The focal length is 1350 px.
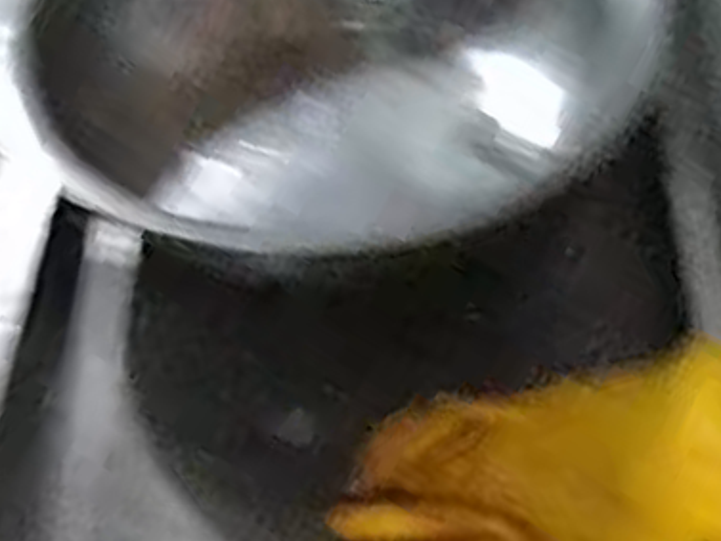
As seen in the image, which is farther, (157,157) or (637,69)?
(157,157)

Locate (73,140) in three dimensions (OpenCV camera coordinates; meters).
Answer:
(-0.196, -0.089, 0.935)

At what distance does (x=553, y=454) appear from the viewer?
2.184 ft

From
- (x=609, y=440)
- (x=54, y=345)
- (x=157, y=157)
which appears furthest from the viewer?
(x=157, y=157)

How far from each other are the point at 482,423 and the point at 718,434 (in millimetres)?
117

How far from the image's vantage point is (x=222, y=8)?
934 millimetres

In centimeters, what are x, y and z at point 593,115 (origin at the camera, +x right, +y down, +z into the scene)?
(14.5, -9.6, 83.8)

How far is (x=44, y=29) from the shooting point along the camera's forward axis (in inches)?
36.79

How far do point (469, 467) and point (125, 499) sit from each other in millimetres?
184

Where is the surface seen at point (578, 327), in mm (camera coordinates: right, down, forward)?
(136, 36, 839)

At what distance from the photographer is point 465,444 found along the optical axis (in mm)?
686

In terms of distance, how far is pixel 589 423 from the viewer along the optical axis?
0.667m

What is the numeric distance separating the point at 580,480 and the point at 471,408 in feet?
0.245

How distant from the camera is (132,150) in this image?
0.934 m

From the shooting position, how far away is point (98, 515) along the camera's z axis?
711 millimetres

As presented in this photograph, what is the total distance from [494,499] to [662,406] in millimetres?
95

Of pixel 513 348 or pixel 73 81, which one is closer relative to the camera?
pixel 513 348

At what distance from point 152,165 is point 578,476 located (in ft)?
1.355

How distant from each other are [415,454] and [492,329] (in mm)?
182

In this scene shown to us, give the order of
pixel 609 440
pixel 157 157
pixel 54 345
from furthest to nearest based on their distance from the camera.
1. pixel 157 157
2. pixel 54 345
3. pixel 609 440

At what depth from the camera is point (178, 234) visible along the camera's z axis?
83.4 centimetres

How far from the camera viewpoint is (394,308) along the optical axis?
2.835ft

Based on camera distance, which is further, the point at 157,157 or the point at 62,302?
the point at 157,157
